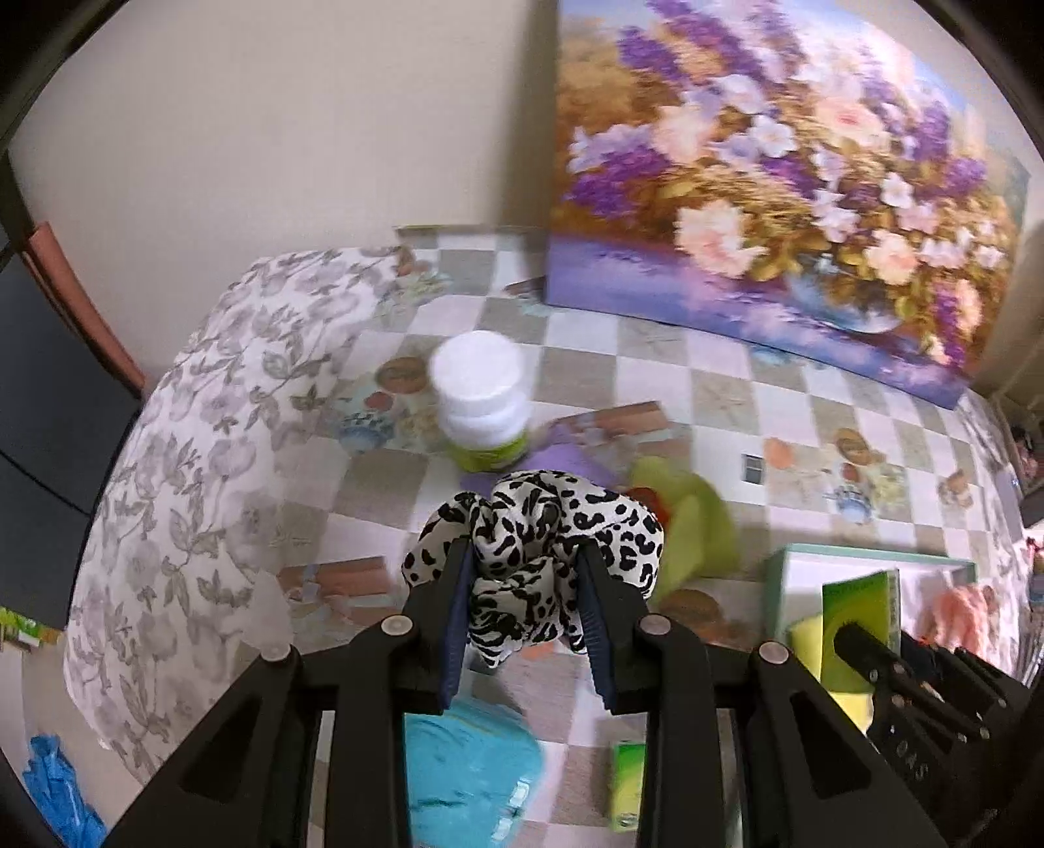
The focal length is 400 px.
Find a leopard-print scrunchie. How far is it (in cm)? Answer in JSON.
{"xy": [527, 531], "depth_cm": 11.3}
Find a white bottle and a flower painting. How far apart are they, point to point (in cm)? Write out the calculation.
White bottle: at (476, 372), depth ~ 20.9 cm
Flower painting: at (767, 175), depth ~ 23.4 cm
Offset in the image plane ~ 30.4 cm
Depth offset = 23.4 - 20.9 = 2.5 cm
Straight-line distance = sqrt(offset in the image plane**2 + depth offset**2) = sqrt(30.4**2 + 2.5**2) = 30.5 cm
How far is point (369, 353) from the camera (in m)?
0.36
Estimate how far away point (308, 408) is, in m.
0.33
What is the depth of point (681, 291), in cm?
33.4
